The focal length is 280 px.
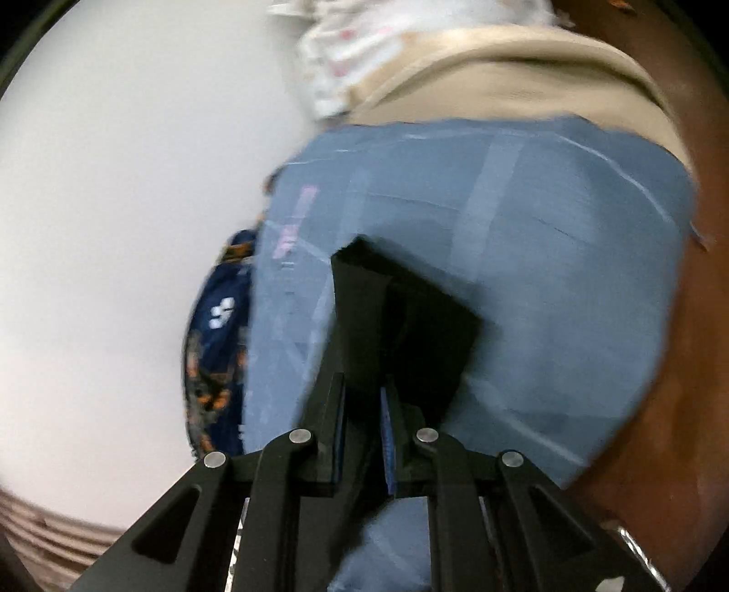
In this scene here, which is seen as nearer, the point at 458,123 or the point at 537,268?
the point at 537,268

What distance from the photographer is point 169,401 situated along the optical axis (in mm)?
706

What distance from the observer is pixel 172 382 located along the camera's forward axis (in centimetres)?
69.3

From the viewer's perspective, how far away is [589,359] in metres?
0.089

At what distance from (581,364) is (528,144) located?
120 mm

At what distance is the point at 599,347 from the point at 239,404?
0.694 metres

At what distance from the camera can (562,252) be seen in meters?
0.104

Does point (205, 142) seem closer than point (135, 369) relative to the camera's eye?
Yes

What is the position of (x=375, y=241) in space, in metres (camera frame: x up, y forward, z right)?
(0.058, 0.233, 0.010)

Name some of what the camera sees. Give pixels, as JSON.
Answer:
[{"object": "pants", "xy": [401, 319]}]

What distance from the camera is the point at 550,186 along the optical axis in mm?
108

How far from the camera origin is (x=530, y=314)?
0.117 m

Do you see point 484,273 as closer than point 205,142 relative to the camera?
Yes

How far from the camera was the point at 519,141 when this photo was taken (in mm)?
123

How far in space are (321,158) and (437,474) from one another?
16.38 inches

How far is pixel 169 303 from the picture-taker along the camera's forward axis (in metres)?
0.626

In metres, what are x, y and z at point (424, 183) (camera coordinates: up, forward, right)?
(0.092, 0.187, 0.045)

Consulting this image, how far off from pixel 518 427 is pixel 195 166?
0.776m
